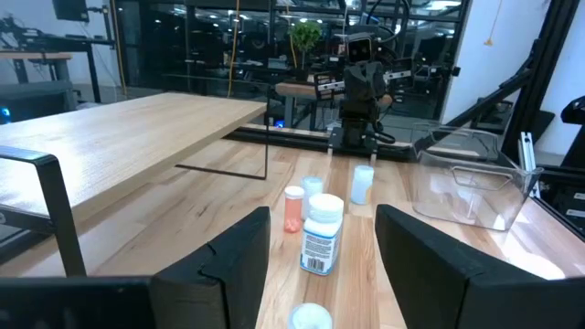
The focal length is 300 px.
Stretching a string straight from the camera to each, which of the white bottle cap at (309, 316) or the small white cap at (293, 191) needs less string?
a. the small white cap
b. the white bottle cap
b.
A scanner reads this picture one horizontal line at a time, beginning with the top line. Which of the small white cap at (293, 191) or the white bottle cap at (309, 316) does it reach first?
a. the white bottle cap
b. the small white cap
b.
